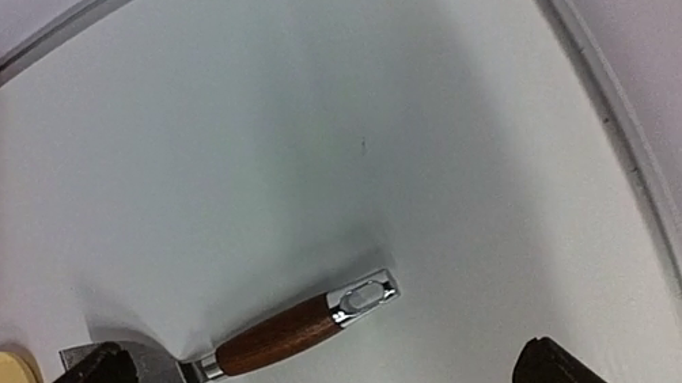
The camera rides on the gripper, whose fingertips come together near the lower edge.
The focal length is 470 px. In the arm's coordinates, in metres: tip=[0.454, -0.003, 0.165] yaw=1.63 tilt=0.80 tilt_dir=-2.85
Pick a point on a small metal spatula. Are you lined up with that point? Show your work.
Small metal spatula: pixel (169, 379)
Where the gripper would land if it went straight down: (405, 315)
Offset right in the image ≈ -0.151 m
Offset up in the image ≈ -0.049 m
Image right, in the arm's axes = (cos(yaw), sin(yaw)) = (cos(1.63), sin(1.63)) = (-0.059, 0.998)
Image up, in the arm's axes = (-sin(yaw), cos(yaw)) = (-0.998, -0.059)
Move = offset right * image right + offset up * image up = -0.151 * (-0.059, 0.998) + (-0.049) * (-0.998, -0.059) = (0.058, -0.148) m
Target = tip + move = (0.454, -0.003) + (0.058, -0.148) = (0.512, -0.151) m
Length of the move = sqrt(0.058^2 + (-0.148)^2) = 0.159 m
Lined up (within 0.02 m)? 0.159 >= 0.02, so no
